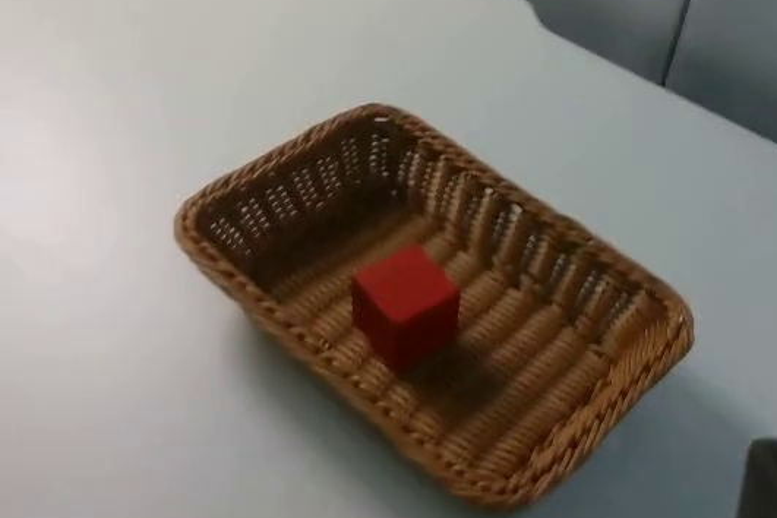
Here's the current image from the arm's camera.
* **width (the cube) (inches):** 2.6
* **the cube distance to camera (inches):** 21.0
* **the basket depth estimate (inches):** 20.4
